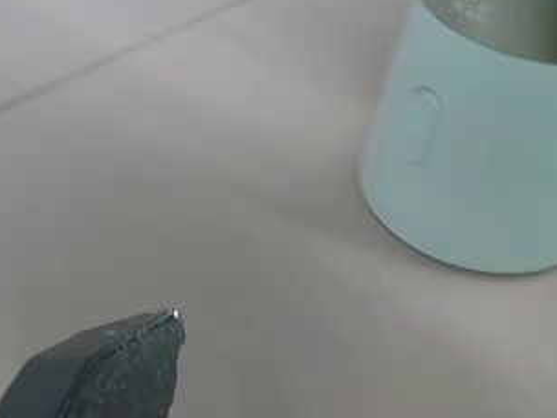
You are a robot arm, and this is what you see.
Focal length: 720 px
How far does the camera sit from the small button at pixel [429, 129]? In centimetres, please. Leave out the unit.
20.9
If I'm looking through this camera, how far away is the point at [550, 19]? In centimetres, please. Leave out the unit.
18.0
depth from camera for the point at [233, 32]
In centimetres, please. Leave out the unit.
32.7
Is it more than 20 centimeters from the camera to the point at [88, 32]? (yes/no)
Yes.
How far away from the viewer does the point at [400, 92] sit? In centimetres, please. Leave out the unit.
21.8
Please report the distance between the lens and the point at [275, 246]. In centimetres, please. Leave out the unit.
22.6
